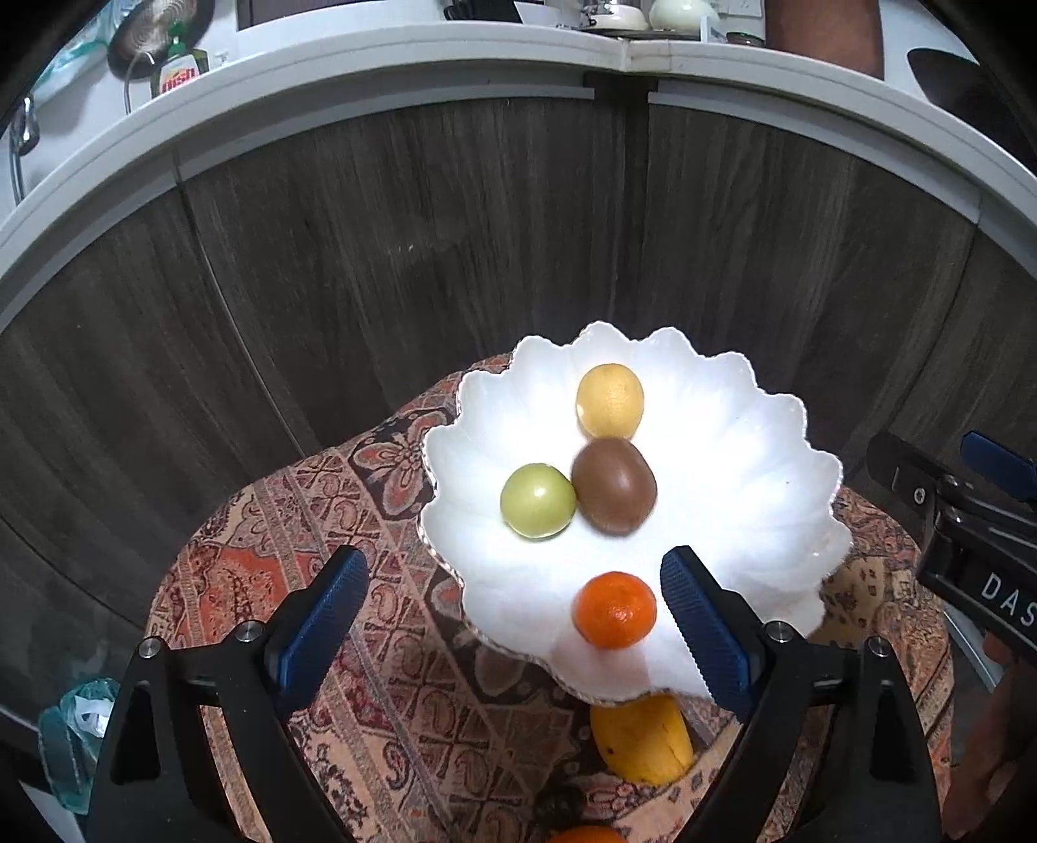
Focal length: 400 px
Moving the white scalloped bowl near (x=746, y=493) over to the green round fruit near (x=538, y=498) requires a horizontal shift in the frame to the left.
the patterned cloth near (x=426, y=736) is the destination; in depth from the camera, the white scalloped bowl near (x=746, y=493) goes closer
Relative to the patterned cloth near (x=426, y=736), the white scalloped bowl near (x=746, y=493) is on the right in the image.
